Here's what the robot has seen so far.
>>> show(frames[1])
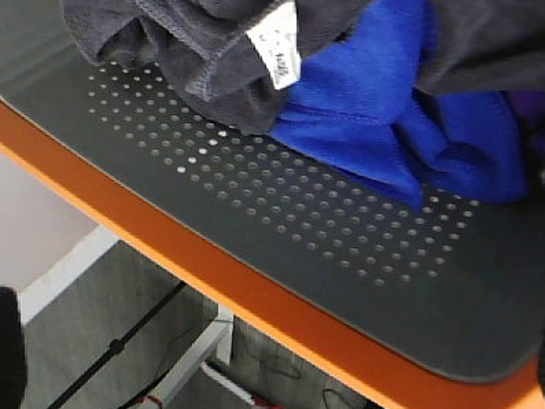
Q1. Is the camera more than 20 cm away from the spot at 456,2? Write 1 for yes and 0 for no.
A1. 1

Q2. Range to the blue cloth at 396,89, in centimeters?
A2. 33.1 cm

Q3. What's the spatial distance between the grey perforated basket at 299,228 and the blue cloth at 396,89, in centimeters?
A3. 9.7 cm

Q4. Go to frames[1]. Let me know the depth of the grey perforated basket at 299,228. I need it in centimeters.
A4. 38.0 cm

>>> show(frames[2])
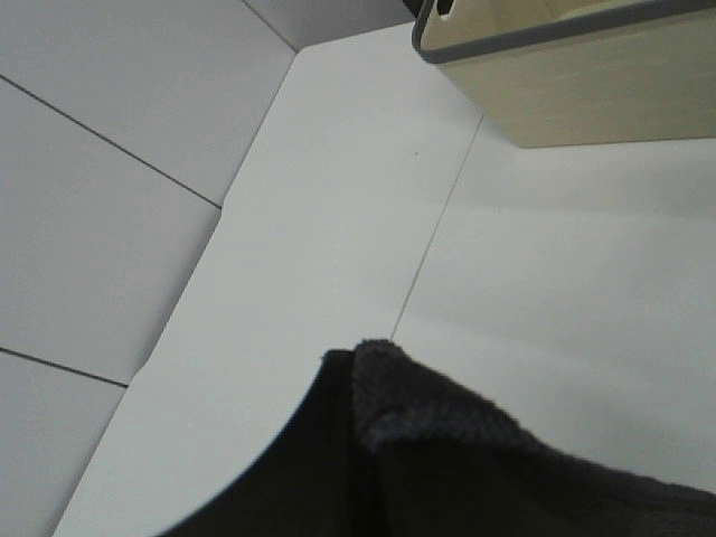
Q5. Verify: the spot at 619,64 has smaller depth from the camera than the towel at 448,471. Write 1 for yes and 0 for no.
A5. 0

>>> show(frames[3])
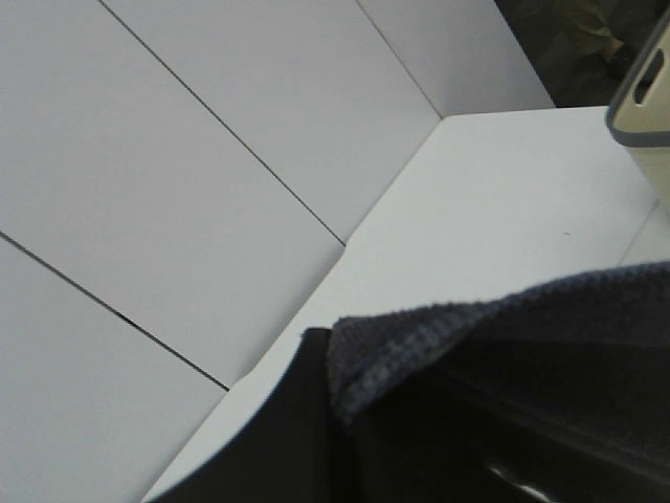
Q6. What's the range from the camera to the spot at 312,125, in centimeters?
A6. 110.2 cm

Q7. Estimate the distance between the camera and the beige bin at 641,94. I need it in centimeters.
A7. 60.8 cm

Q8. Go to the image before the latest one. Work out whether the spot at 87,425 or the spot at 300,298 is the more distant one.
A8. The spot at 87,425

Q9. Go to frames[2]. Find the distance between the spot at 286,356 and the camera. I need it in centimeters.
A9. 85.7 cm

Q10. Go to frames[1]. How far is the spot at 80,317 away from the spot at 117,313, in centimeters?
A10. 30.1 cm

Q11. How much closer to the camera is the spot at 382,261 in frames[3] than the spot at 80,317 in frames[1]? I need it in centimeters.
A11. 165.3 cm

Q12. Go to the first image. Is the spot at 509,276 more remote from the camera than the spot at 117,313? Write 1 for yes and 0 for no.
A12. 0

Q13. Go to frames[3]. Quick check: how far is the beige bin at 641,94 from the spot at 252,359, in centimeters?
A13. 84.3 cm

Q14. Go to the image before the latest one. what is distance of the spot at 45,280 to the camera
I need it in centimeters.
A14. 97.3 cm

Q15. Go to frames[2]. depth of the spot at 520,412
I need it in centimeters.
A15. 57.6 cm

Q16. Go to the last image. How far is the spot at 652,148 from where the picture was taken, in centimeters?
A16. 53.5 cm

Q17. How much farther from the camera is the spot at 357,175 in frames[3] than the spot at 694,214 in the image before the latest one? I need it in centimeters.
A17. 63.3 cm

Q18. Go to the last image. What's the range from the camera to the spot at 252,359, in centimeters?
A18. 109.9 cm

